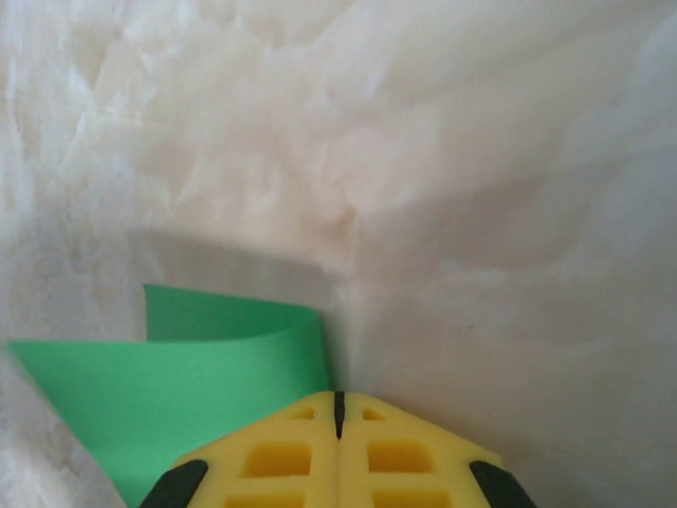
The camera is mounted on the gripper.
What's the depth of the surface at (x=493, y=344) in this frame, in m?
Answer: 0.079
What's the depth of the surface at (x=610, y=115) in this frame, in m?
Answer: 0.066
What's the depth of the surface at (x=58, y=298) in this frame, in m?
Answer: 0.211
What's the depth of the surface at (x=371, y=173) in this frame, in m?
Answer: 0.093
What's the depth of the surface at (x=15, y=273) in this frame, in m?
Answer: 0.251
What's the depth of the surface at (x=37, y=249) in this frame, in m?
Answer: 0.226
